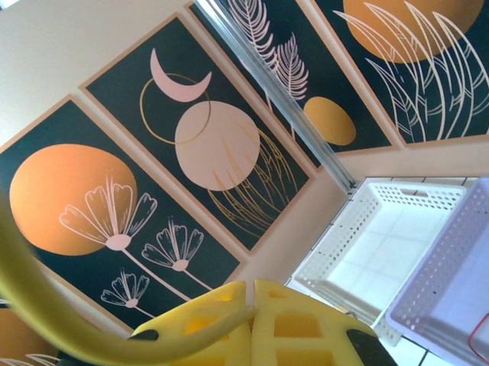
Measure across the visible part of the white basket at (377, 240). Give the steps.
Real span ~ 31.9 cm
Edge pixels: (346, 307), (430, 184)
Apparent span = sqrt((430 - 346)**2 + (307 - 184)**2) = 149 px
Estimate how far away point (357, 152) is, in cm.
90.0
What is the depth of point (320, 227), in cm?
97.9
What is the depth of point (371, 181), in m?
0.783
